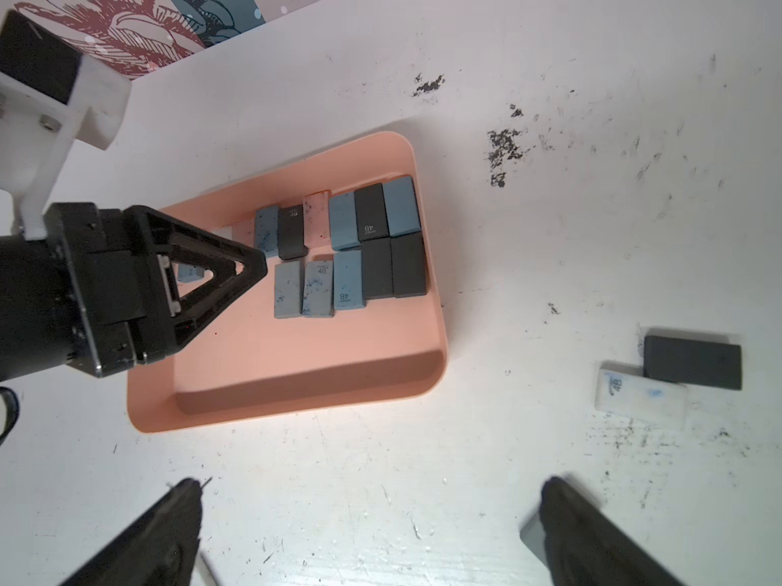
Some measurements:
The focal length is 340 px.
**In the frame, are the gripper jaws left or right of the black eraser located at [680, 360]?**
Left.

**From the camera's view, to reach the salmon-pink storage box located at [260, 364], which way must the black eraser located at [680, 360] travel horizontally?**
Left.

**As the camera sees it, how much left or right, up or down, and forward or back does the black eraser located at [680, 360] need to travel to get to the white eraser located at [633, 396]? I need it in centimeters.**
2.7cm left, 2.1cm down and 0.3cm forward.

**Judging by depth from the camera, is the black eraser located at [680, 360] closer or farther than the salmon-pink storage box located at [260, 364]?**
Closer.

